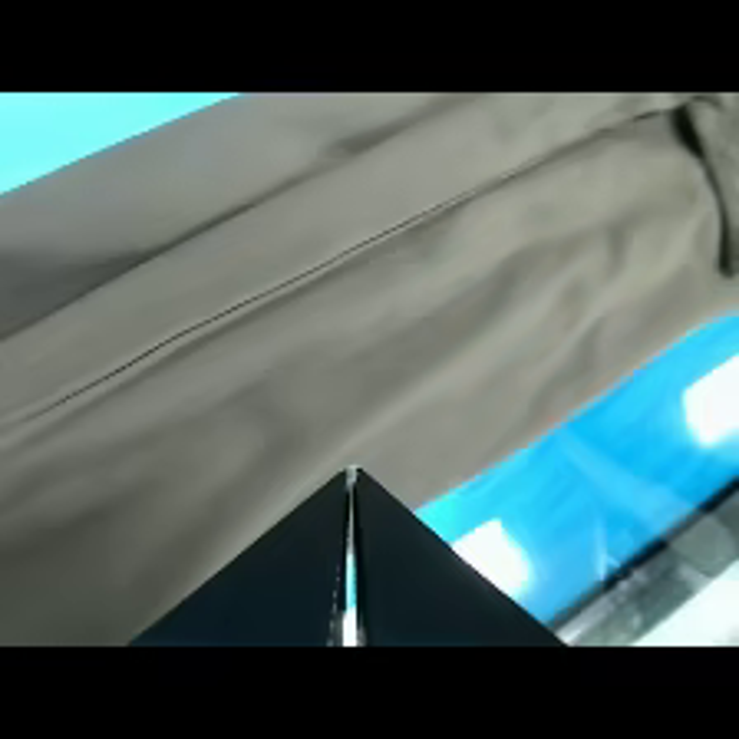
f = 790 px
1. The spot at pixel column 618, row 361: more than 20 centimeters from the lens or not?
Yes.
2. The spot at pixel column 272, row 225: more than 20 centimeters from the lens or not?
Yes.
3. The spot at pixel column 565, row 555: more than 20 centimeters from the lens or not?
Yes.
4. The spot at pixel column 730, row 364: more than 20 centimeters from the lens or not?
Yes.
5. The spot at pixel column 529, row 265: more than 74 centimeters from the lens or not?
No.
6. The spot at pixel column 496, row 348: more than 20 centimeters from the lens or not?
Yes.
